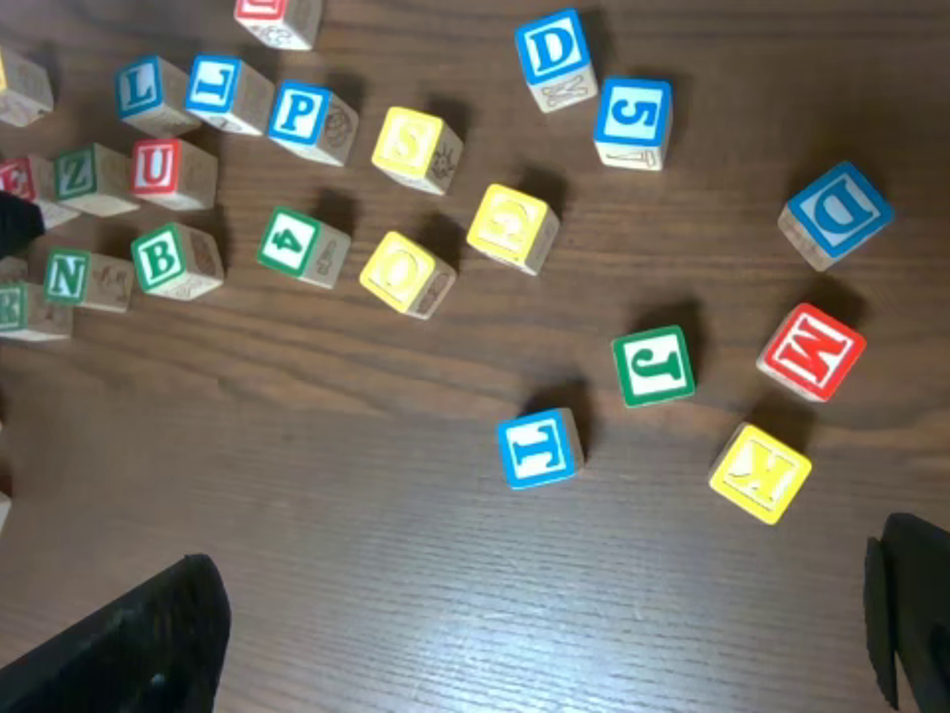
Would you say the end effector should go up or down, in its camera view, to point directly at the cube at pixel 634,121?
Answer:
up
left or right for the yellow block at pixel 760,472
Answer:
right
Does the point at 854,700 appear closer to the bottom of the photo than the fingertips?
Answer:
yes
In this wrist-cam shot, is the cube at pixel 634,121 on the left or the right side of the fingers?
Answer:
right
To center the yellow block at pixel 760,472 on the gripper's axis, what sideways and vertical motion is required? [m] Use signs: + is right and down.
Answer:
(0.093, 0.080)
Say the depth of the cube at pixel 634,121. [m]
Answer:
0.281
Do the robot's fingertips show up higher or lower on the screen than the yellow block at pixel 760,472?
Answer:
lower
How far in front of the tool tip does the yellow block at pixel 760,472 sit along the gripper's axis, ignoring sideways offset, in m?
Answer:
0.145
